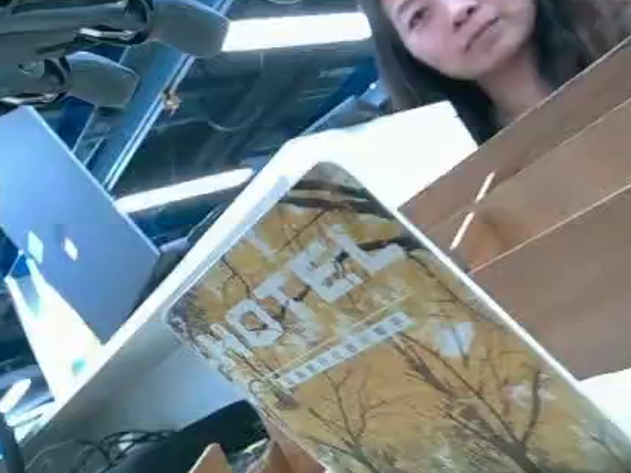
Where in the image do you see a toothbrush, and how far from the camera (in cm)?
No toothbrush visible
